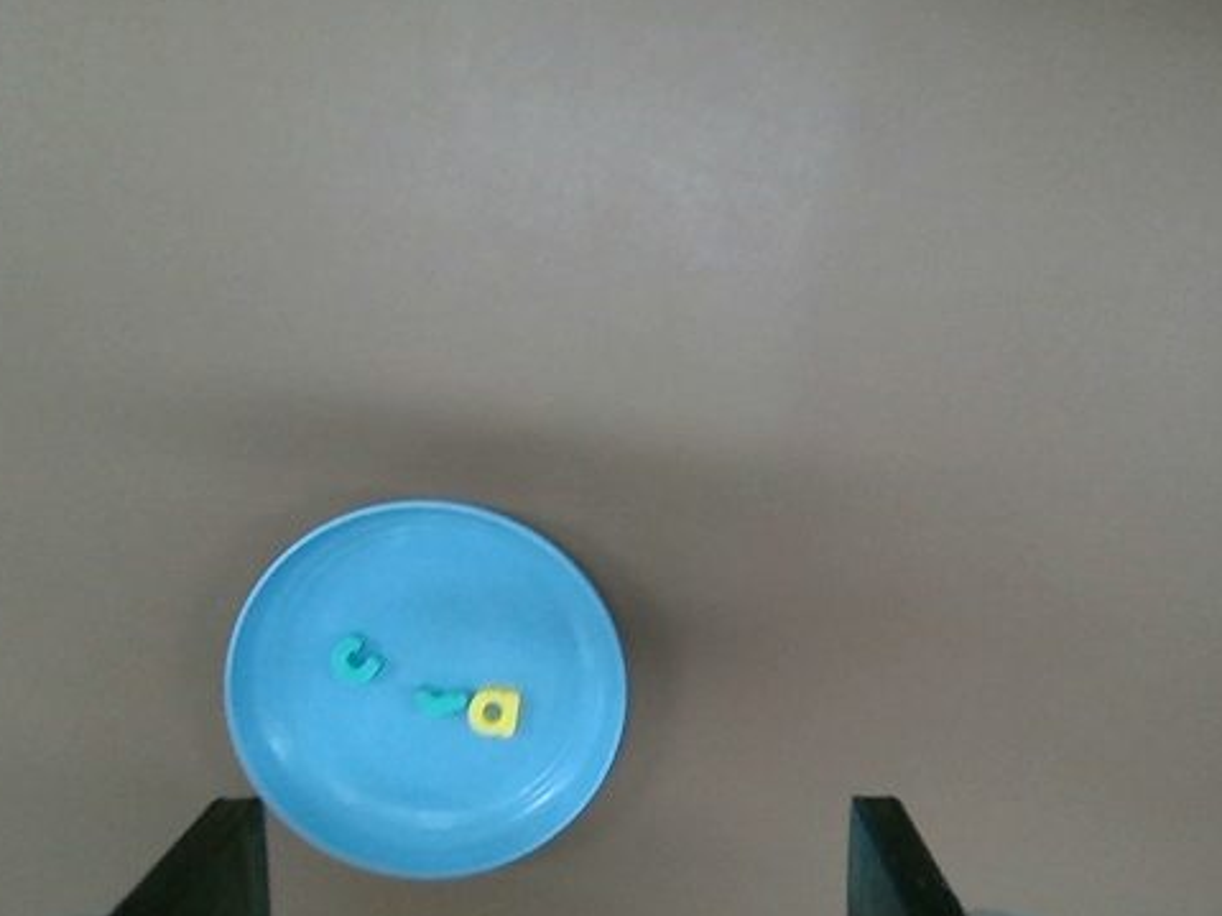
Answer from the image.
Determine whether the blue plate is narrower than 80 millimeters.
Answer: No
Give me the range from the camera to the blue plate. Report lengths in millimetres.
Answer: 514 millimeters
